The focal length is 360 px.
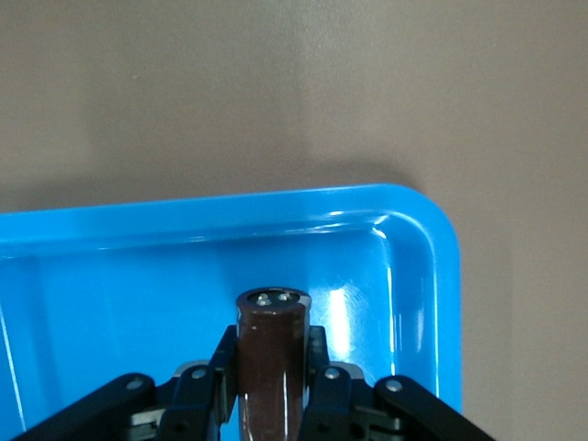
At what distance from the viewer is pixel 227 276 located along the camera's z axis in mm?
191

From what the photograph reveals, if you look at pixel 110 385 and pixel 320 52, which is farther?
pixel 320 52

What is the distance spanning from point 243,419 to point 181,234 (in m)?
0.082

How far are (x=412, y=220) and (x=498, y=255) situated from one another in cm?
7.1

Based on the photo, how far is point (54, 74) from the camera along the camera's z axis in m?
0.179

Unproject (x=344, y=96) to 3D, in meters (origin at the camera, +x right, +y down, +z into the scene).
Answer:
(0.024, -0.065, 0.181)

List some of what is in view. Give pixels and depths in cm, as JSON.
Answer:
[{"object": "electrolytic capacitor", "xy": [271, 362], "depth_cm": 12.8}]

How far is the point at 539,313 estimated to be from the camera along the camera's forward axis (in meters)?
0.198

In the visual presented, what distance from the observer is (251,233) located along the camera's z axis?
0.614 ft

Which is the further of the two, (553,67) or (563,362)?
(563,362)

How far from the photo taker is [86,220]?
156 mm

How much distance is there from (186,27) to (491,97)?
0.159 meters

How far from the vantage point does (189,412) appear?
91 millimetres

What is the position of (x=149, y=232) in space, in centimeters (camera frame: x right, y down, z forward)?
(-6.5, 0.4, 15.8)

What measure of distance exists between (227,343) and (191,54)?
14.0cm

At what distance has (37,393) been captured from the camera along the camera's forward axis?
0.200 metres

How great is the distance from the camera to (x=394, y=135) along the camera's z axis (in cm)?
18.4

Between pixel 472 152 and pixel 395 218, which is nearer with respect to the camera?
pixel 395 218
